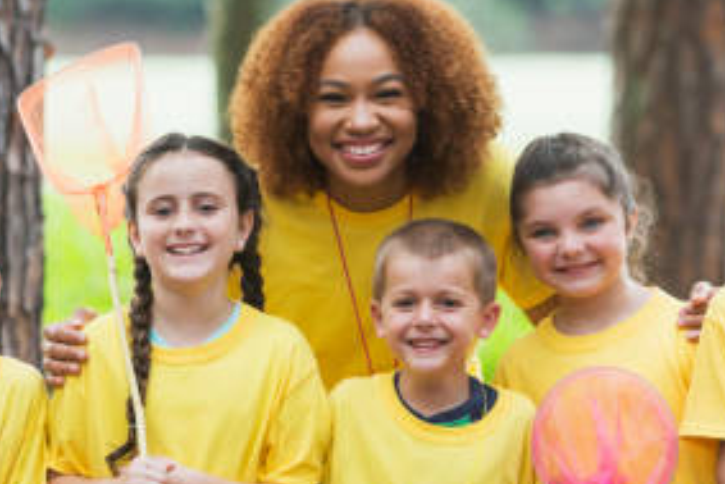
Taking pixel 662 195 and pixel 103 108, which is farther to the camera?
pixel 662 195

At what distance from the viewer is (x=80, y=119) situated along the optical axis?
7.45 m

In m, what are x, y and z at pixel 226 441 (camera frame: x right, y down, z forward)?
(-0.24, 0.35, 6.76)

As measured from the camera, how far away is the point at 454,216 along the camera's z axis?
7.79 m

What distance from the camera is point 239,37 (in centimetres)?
2063

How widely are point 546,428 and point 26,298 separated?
104 inches

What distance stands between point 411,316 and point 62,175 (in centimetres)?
98

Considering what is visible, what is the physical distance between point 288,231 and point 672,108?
818 cm

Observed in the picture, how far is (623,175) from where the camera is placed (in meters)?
7.32

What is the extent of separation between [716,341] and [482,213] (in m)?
1.08

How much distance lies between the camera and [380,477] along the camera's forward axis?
6.75 m

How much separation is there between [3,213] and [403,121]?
1691mm

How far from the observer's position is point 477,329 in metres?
6.94

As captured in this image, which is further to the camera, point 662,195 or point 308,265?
point 662,195

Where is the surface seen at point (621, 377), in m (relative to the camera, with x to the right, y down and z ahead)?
(0.46, 0.24, 6.93)

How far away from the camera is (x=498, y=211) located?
7848 mm

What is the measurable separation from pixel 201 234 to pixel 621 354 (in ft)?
2.69

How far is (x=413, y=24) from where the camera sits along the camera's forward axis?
305 inches

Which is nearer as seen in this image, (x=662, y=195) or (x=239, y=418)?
(x=239, y=418)

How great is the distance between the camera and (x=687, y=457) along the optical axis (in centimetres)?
693

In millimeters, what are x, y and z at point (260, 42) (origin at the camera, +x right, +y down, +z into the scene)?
(-211, -412, 7972)
